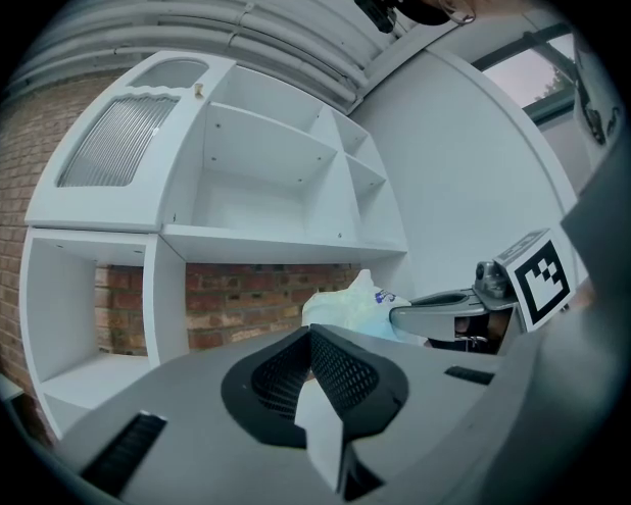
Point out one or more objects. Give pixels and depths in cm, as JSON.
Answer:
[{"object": "pack", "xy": [348, 304], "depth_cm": 17.6}]

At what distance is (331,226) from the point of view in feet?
1.499

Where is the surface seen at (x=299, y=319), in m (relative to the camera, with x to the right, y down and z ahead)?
(-0.061, 0.262, 0.569)

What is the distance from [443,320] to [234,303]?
517mm

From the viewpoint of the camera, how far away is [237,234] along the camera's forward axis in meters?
0.217

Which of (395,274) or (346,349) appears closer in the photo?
(346,349)

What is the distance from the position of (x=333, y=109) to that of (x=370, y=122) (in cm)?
75.7

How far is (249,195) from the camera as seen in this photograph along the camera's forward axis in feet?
1.574

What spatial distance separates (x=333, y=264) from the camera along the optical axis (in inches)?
28.82

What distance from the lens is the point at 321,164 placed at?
480 millimetres

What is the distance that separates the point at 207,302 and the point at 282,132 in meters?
0.535

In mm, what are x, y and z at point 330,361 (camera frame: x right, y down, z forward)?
(9, 64, 80)

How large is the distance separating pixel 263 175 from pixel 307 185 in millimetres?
170

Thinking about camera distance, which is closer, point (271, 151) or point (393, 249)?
point (271, 151)

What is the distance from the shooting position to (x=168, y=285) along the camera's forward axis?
18.9cm

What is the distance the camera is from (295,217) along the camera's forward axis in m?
0.570

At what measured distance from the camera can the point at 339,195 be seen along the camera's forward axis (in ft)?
1.410

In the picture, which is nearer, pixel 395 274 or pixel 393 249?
pixel 393 249
